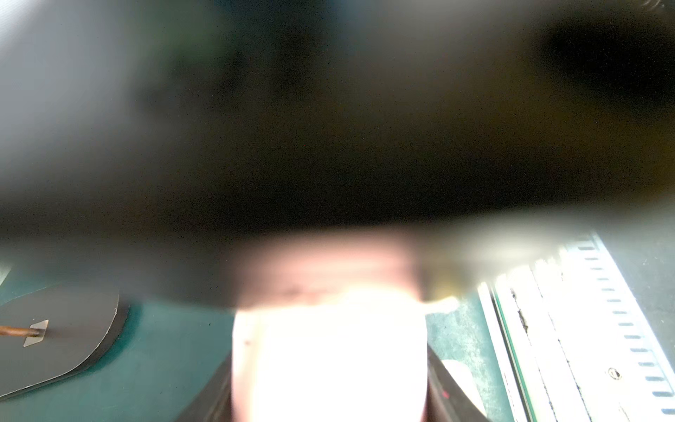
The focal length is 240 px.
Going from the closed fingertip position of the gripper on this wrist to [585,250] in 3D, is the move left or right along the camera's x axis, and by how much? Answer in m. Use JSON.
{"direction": "right", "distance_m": 0.300}

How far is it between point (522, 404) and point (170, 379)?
0.380 metres

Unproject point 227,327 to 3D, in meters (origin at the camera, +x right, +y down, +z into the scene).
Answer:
(-0.134, 0.146, 0.298)

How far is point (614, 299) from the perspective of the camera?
0.840ft

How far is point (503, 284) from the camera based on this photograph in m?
0.279

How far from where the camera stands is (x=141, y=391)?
0.278 m

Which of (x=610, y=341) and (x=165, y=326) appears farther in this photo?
(x=165, y=326)

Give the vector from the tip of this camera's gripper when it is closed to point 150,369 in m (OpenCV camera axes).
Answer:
(-0.222, 0.139, 0.193)

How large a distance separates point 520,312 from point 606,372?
77 millimetres

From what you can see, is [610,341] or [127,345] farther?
[127,345]

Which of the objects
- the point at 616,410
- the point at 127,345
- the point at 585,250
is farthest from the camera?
the point at 127,345

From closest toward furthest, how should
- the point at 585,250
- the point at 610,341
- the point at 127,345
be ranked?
the point at 610,341 < the point at 585,250 < the point at 127,345

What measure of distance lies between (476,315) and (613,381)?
0.121m

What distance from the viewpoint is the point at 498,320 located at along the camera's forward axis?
0.265 meters

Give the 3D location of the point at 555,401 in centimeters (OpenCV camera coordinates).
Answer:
(21.3, 17.8, 22.7)

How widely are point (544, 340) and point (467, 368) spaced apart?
8.6cm

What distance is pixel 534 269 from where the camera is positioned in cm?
28.0

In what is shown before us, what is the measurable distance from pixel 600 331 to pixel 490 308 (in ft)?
0.333

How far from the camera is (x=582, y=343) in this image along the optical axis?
24.3cm

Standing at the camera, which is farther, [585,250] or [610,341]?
[585,250]

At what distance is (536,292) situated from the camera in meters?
0.271

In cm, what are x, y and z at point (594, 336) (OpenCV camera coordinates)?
(26.9, 12.9, 24.4)

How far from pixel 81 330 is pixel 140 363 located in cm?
9.1

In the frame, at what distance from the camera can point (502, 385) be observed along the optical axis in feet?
0.782

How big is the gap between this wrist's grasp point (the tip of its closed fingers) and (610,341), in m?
0.327

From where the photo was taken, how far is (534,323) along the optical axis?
0.258 metres
